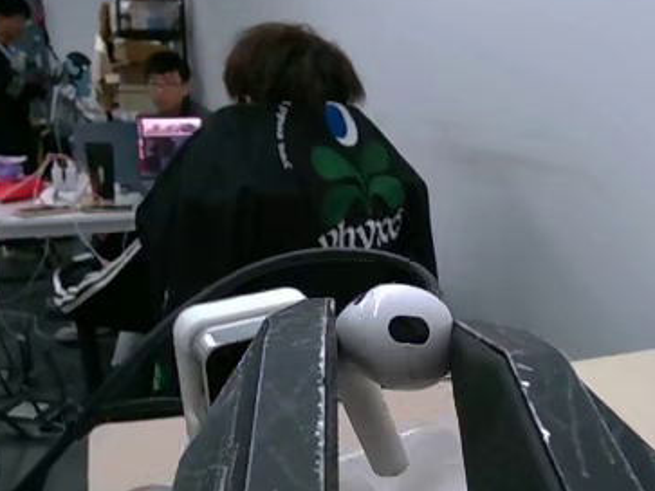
[INFO] the spot at pixel column 278, row 390 range from camera: 7.1 cm
[INFO] camera-to-person at column 287, row 190 distance: 103.7 cm
[INFO] depth reading for the spot at pixel column 233, row 118: 109.7 cm
[INFO] farther target (the spot at pixel column 343, row 318, the spot at pixel column 244, row 446): the spot at pixel column 343, row 318
[INFO] the spot at pixel column 305, row 82 distance to camera: 113.1 cm
